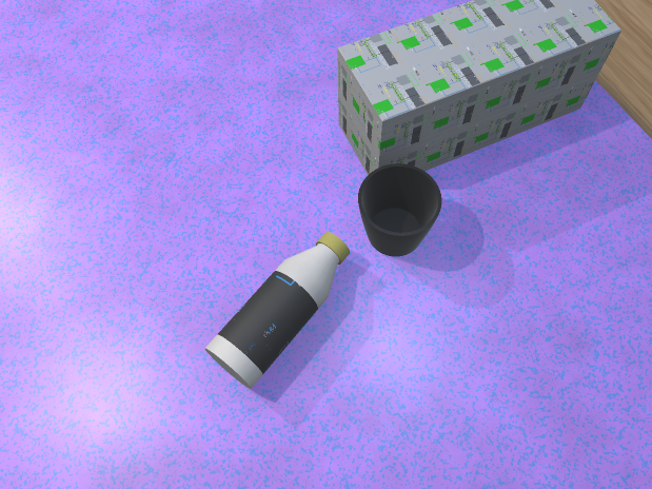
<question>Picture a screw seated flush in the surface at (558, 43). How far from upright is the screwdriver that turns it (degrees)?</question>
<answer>0</answer>
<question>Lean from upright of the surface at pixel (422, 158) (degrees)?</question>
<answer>0</answer>
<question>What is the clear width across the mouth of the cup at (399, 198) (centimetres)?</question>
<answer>7</answer>
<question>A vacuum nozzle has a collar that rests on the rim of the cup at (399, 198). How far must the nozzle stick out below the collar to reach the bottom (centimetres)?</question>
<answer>6</answer>
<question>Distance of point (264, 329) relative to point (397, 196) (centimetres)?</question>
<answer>19</answer>
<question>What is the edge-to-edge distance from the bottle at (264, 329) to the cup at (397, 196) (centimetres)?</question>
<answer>2</answer>
